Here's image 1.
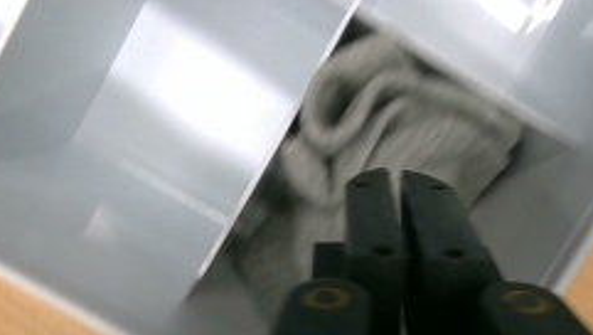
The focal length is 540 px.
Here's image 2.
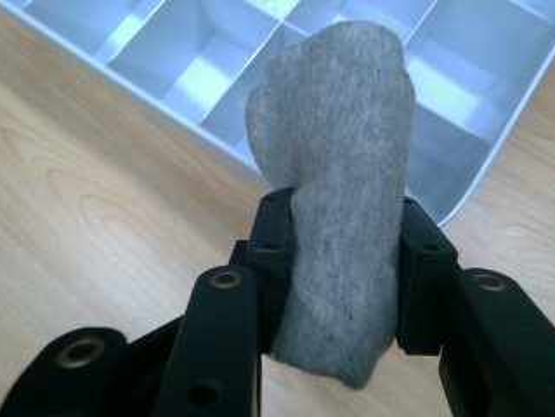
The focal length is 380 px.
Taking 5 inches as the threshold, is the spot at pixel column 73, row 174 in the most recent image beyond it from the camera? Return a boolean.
True
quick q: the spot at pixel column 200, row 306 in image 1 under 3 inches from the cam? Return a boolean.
False
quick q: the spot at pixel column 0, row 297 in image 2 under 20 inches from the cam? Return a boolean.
True
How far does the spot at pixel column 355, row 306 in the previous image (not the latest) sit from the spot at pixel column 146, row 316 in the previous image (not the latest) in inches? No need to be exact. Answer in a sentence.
I get 2 inches.
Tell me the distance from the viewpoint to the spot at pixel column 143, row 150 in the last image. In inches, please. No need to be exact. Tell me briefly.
Approximately 10 inches.
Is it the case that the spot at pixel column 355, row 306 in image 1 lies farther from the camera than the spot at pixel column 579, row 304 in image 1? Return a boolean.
False
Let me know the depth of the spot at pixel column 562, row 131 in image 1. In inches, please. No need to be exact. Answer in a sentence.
I'd estimate 5 inches.
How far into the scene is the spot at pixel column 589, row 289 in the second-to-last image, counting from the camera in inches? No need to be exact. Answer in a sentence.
The camera is 7 inches from the spot at pixel column 589, row 289 in the second-to-last image.
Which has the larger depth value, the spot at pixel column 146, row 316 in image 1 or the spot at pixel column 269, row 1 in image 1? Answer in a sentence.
The spot at pixel column 269, row 1 in image 1 sits farther back.
